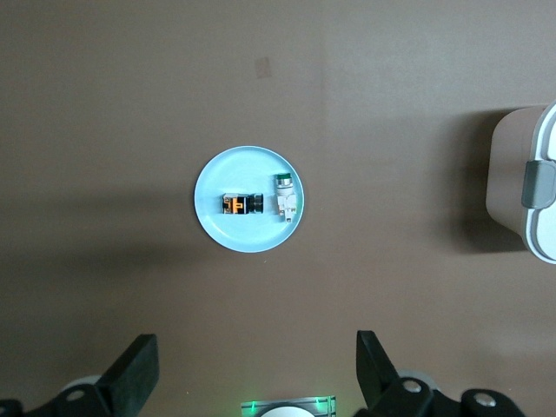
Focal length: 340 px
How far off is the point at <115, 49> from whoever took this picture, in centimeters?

52.4

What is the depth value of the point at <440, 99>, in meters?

0.558

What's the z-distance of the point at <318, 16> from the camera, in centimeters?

52.2

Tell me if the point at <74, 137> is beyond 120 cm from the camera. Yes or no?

No.

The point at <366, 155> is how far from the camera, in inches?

22.7

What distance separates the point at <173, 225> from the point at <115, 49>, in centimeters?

29.7

